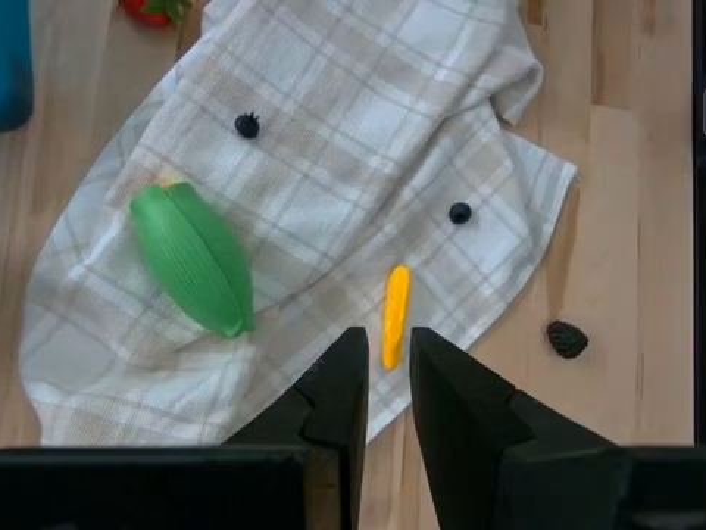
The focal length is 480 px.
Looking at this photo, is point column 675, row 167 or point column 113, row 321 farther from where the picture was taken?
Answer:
Point column 675, row 167 is more distant.
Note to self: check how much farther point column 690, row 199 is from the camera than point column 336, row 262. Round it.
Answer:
Close to 8 centimeters.
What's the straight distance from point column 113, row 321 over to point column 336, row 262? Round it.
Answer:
Estimated: 13 centimeters.
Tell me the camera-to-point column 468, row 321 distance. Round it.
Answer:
It's 32 centimeters away.
